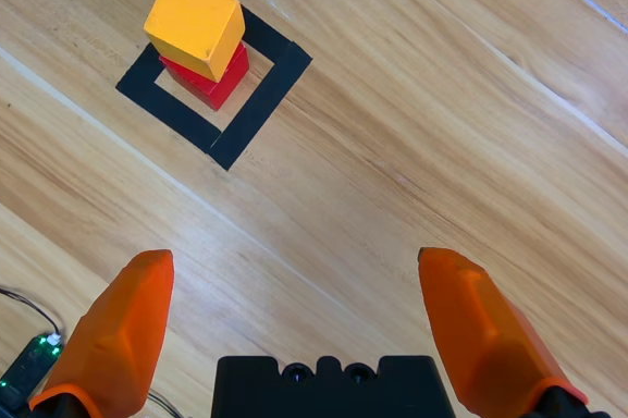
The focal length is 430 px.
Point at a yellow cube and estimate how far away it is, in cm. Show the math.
Pixel: (194, 26)
Edge pixels: (153, 4), (238, 45)
Apparent span = sqrt((238 - 153)^2 + (45 - 4)^2) = 94 px
Actual span ≈ 5.0 cm
Depth = focal length * actual span / apparent span = 430 * 5.0 / 94 = 22.9 cm
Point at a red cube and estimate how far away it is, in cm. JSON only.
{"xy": [210, 91], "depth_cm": 27.5}
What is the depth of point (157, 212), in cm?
31.3
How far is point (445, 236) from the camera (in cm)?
31.5
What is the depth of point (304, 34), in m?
0.307
